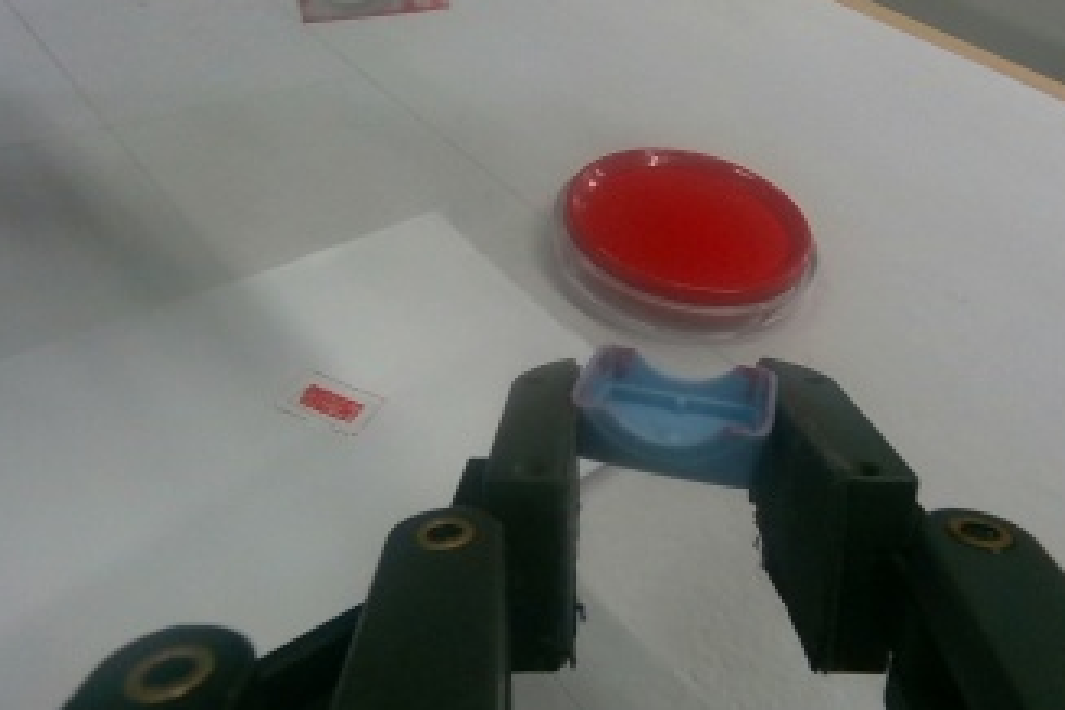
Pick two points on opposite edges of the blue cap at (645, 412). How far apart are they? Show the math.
Actual size: about 2.2 cm
Edge pixels: (575, 402), (769, 430)
Size in pixels = sqrt((769 - 575)^2 + (430 - 402)^2) = 196 px
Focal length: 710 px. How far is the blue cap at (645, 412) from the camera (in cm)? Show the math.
Distance = focal length * actual size / size in pixels = 710 * 2.2 / 196 = 8.0 cm
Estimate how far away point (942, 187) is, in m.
0.28
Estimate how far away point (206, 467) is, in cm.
14.9
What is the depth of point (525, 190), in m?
0.24
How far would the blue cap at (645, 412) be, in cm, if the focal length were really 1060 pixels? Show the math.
Distance = focal length * actual size / size in pixels = 1060 * 2.2 / 196 = 11.9 cm
